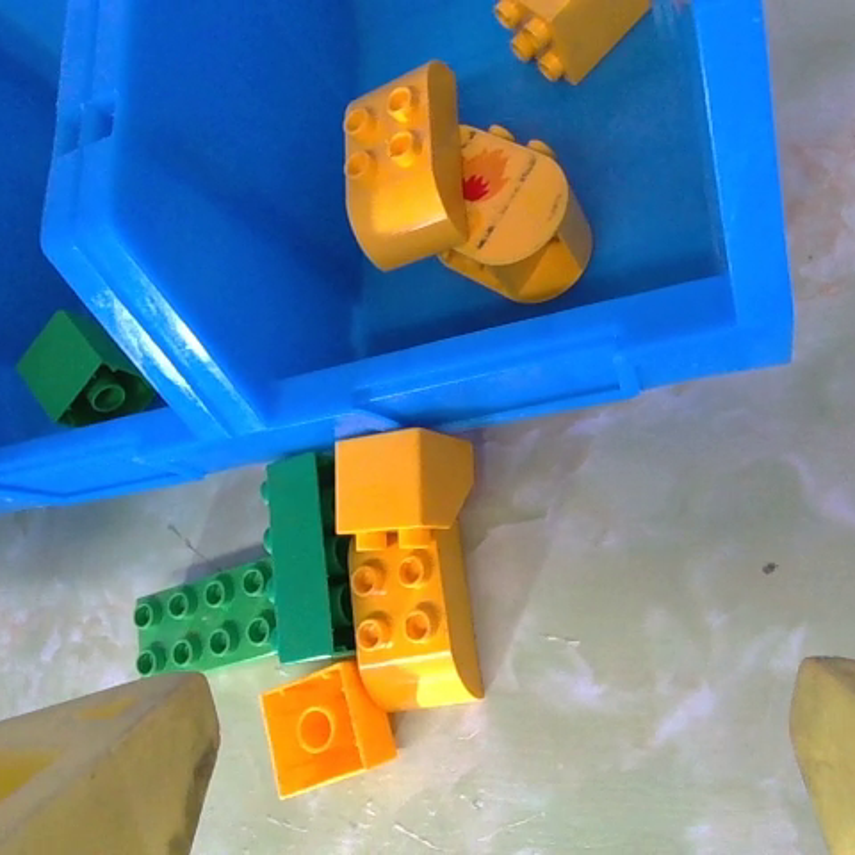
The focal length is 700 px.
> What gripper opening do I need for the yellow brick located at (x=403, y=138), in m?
0.04 m
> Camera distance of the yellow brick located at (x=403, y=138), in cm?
20 cm
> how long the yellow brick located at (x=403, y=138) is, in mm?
58 mm
